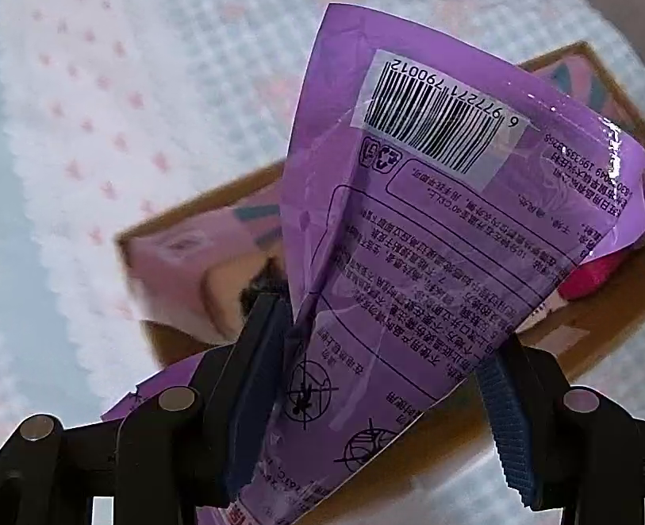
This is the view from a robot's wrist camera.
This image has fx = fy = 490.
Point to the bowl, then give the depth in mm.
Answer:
The camera can't see the bowl from here.
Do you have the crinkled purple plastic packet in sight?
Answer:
Yes.
